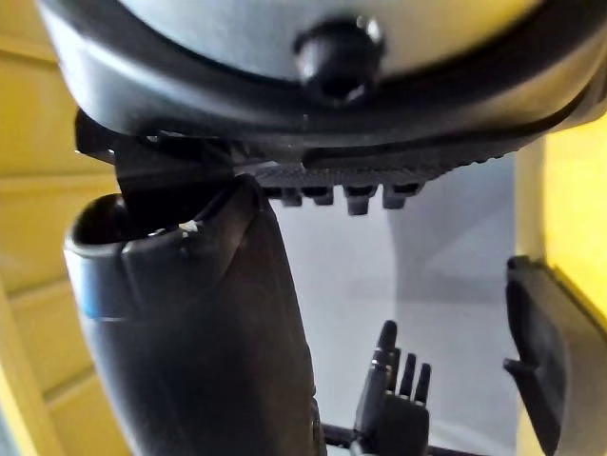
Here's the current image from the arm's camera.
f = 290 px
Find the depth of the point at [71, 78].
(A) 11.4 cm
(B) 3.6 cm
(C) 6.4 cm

(C) 6.4 cm

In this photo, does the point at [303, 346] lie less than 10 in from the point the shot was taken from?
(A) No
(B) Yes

(B) Yes

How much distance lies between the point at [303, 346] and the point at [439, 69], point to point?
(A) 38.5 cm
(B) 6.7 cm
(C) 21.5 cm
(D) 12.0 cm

(D) 12.0 cm

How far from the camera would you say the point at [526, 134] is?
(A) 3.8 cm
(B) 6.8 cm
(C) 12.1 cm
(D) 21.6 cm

(B) 6.8 cm

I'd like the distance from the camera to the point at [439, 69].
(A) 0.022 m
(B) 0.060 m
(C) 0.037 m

(B) 0.060 m

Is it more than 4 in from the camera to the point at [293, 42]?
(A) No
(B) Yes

(A) No

